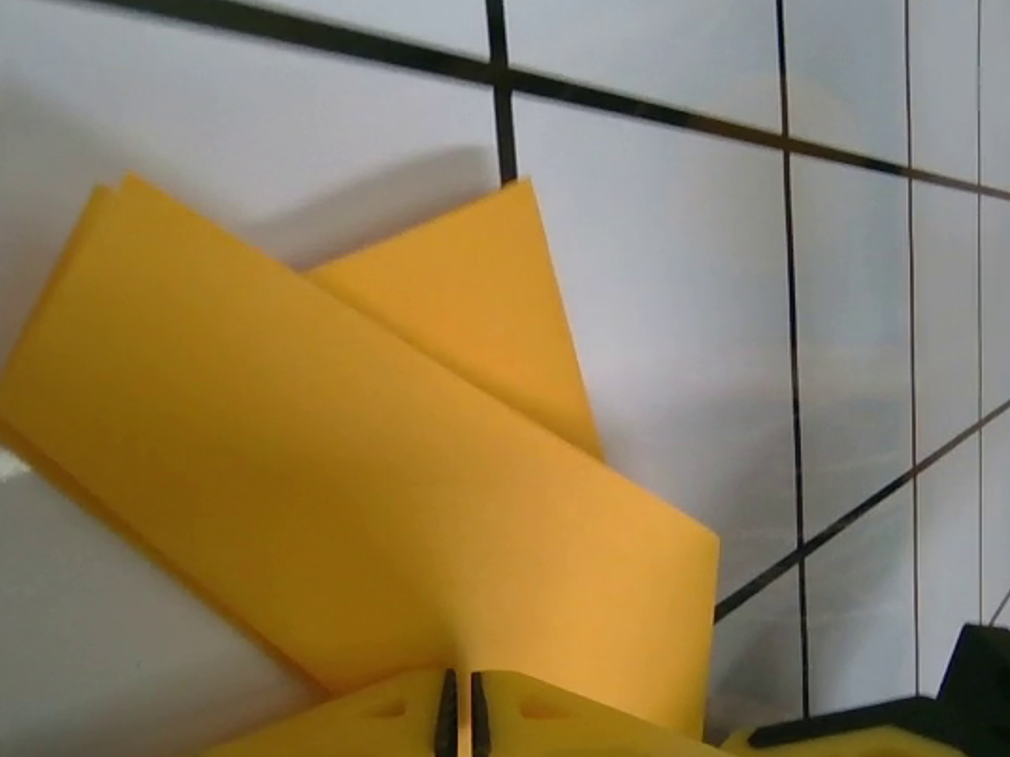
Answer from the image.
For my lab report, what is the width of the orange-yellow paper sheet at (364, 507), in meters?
Around 0.038 meters.
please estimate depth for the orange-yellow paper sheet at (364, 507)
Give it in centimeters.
Around 8.6 centimeters.
